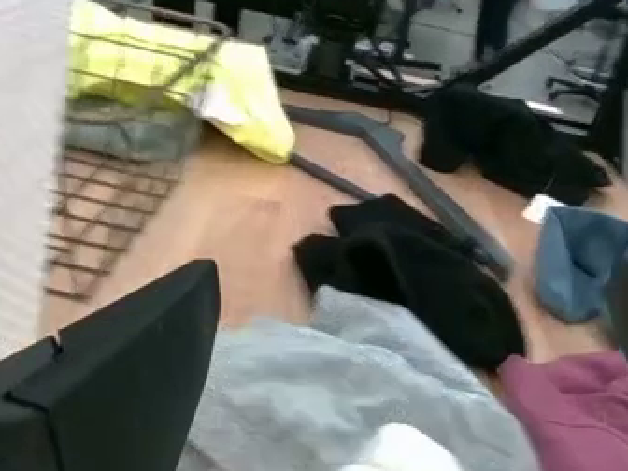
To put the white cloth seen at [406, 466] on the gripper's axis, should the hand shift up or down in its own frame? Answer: down
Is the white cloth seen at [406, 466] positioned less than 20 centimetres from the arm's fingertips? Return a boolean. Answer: true
